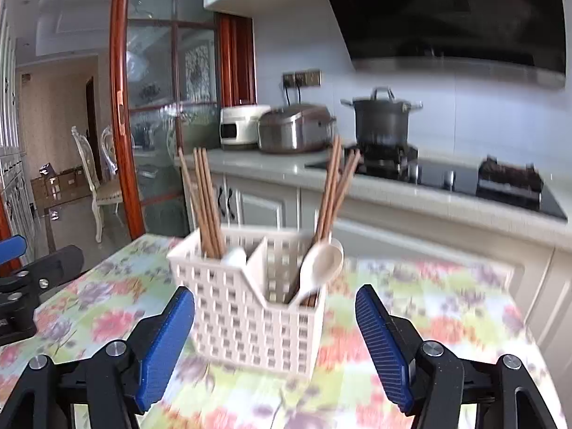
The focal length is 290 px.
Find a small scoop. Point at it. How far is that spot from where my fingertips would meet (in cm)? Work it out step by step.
Where the fingertips would meet: at (277, 299), depth ≈ 12.9 cm
Small scoop: at (324, 261), depth ≈ 26.6 cm
Forward = object depth - fingertip depth = 26.6 - 12.9 = 13.7 cm
Right of the fingertips ≈ 4.5 cm
Down from the fingertips ≈ 0.3 cm
Distance = √(forward² + right² + down²) = √(13.7² + 4.5² + 0.3²) = 14.4 cm
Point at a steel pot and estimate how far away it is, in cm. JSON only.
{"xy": [381, 117], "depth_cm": 84.8}
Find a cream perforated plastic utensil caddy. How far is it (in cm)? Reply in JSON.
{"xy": [243, 324], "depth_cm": 27.1}
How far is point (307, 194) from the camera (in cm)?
87.6
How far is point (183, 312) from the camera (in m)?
0.11
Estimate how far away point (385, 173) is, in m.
0.80
